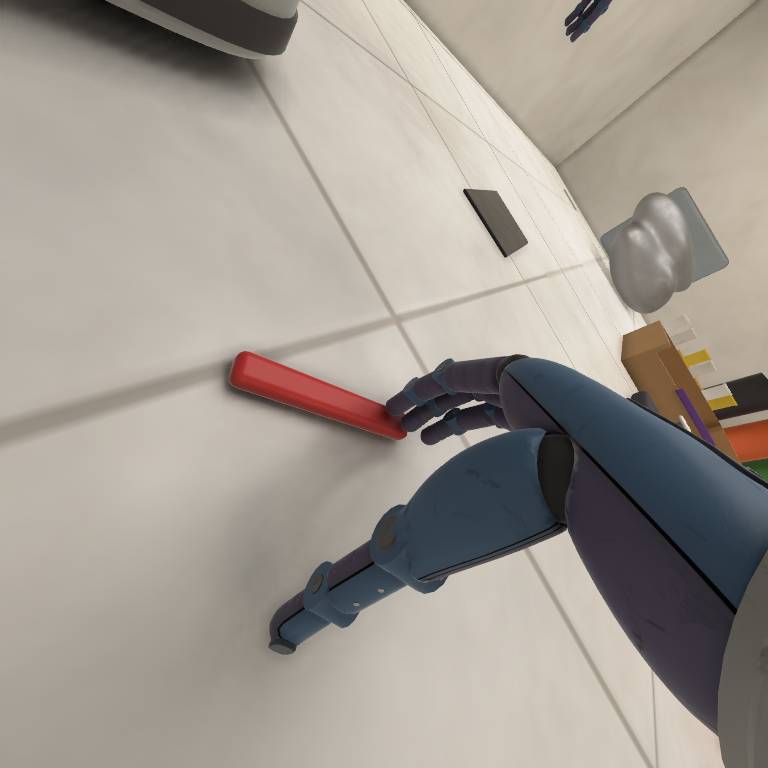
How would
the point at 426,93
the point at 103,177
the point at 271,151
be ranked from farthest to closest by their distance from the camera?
1. the point at 426,93
2. the point at 271,151
3. the point at 103,177

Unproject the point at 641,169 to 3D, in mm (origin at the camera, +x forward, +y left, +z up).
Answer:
(2820, -2300, 1916)

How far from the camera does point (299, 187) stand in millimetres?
286

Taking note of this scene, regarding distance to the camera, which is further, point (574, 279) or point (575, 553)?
point (574, 279)

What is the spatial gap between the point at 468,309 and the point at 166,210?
342mm

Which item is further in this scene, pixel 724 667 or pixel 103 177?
pixel 103 177

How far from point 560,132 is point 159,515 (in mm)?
3506

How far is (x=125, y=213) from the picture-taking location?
0.174 m

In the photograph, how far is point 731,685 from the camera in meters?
0.043

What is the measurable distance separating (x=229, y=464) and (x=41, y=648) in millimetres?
80

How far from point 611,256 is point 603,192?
57.94 inches

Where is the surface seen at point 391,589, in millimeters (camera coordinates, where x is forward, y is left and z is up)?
(105, -2, -69)

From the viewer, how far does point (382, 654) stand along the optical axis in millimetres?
173

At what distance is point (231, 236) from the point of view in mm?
215

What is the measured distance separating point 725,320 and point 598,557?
4.111 metres

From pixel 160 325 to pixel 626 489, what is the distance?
199 mm

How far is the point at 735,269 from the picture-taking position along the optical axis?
105.55 inches

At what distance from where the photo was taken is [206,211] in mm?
210

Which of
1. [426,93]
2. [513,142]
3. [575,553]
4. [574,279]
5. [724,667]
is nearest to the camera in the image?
[724,667]

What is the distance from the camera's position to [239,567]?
14.6 centimetres

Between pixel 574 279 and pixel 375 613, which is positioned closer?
pixel 375 613

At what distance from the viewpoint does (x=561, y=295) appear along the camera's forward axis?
88.6cm

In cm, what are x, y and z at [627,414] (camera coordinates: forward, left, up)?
(7.6, -5.8, -0.7)
